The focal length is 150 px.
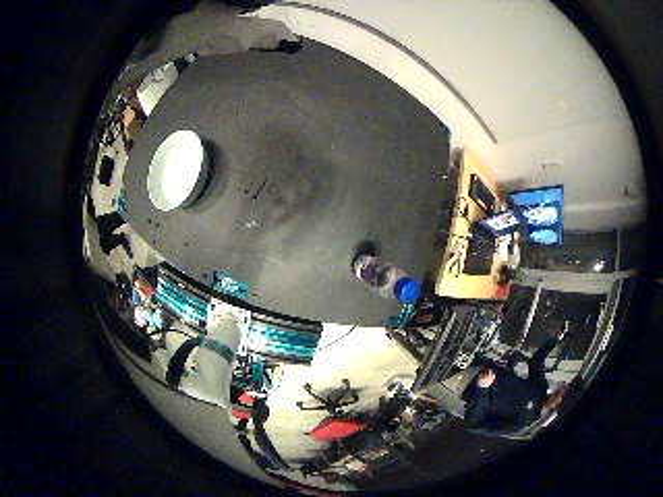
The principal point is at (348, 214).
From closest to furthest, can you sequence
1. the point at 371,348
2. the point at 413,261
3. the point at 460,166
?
the point at 413,261 < the point at 460,166 < the point at 371,348

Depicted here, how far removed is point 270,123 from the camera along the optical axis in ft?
1.210

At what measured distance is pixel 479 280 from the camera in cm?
67.5

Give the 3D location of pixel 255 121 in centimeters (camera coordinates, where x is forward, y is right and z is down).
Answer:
(35.4, -29.5, -25.1)

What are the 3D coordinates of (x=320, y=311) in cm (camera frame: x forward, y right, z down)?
(35.9, -10.5, 26.7)

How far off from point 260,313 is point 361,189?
49.7 centimetres

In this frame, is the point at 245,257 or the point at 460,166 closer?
the point at 245,257

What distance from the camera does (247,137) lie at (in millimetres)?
343

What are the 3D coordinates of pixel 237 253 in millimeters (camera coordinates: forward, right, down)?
(308, -296, 106)

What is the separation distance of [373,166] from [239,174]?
1.241ft

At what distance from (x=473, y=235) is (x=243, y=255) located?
88.3cm

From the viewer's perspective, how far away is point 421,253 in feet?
1.627

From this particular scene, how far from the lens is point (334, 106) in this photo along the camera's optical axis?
1.466 ft

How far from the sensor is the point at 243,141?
33.8 cm

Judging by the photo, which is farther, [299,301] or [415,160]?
[415,160]

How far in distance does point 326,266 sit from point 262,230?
0.183 metres

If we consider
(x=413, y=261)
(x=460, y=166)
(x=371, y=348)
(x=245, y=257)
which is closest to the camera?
(x=245, y=257)

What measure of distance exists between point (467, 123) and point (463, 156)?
0.173 meters

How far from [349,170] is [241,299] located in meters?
0.449

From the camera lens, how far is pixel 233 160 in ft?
1.067

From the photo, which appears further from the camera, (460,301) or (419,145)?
(460,301)

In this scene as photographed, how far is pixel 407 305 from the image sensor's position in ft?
1.529

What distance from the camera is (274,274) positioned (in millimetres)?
335
